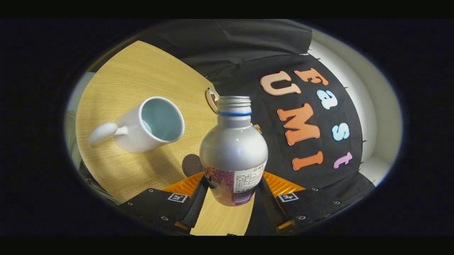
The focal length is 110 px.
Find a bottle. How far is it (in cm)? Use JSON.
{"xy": [233, 149], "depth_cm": 9.1}
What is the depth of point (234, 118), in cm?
9.4
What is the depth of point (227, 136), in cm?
9.5
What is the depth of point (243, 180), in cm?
9.8
